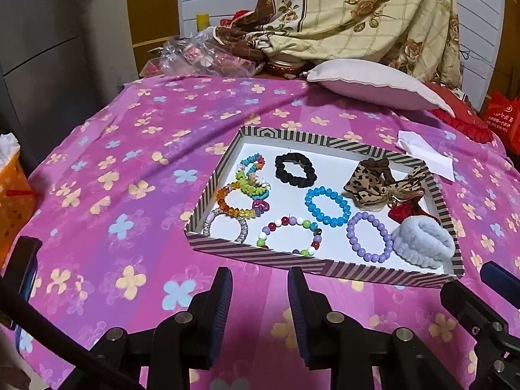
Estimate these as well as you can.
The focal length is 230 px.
Prompt: Please determine how far apart the black scrunchie at (299, 158) and the grey fluffy scrunchie at (421, 240) are.
Response: Roughly 21.6cm.

Prompt: Planning a pinch grasp: is the black scrunchie at (299, 158) narrower than the 13cm finger gap?
Response: Yep.

Prompt: From where this photo was taken, how far away is the pink flowered cloth?
Response: Roughly 32.0cm.

Prompt: The leopard-print bow and the white cushion at (370, 82): which of them is farther from the lens?
Response: The white cushion.

Prompt: Work out which of the black scrunchie at (299, 158) and the grey fluffy scrunchie at (421, 240) is closer to the camera.
Response: The grey fluffy scrunchie.

